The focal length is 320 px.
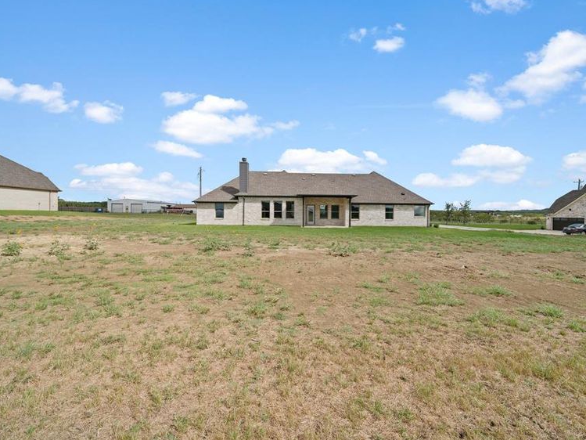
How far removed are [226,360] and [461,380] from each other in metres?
2.87

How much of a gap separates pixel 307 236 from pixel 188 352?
17.1 meters

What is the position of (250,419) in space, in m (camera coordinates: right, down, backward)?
(-0.39, 1.90, -3.06)

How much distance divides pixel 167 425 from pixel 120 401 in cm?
70

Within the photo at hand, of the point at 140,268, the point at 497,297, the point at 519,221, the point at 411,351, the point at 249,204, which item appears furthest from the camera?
the point at 519,221

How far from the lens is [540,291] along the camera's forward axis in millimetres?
7421

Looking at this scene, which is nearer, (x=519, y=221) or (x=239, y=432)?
(x=239, y=432)

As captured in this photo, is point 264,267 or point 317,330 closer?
point 317,330

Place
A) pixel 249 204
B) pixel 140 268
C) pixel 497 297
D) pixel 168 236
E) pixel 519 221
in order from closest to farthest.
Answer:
pixel 497 297 → pixel 140 268 → pixel 168 236 → pixel 249 204 → pixel 519 221

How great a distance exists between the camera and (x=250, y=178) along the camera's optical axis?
120ft

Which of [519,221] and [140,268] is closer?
[140,268]

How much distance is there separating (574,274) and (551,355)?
7.46 meters

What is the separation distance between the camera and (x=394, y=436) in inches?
110

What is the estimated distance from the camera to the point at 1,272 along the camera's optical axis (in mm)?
9208

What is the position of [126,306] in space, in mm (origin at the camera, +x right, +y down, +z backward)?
(-3207, 1676, -6354)

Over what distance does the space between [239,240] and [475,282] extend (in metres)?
12.3

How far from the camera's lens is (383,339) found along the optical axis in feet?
15.5

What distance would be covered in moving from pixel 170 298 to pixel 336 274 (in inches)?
179

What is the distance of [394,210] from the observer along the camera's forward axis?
3415 centimetres

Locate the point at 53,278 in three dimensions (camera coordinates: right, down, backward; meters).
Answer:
(-6.18, 1.51, -8.62)

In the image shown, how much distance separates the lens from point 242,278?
8.65 meters

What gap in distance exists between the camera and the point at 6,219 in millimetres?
30888

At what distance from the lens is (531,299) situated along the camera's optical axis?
22.2 feet
